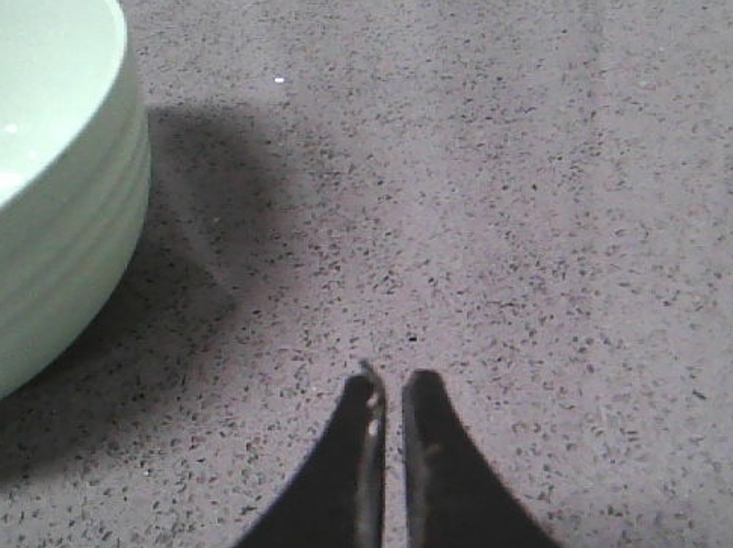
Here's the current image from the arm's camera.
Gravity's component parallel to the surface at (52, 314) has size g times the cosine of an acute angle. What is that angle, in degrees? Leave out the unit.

21

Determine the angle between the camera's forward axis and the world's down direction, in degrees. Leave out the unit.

43

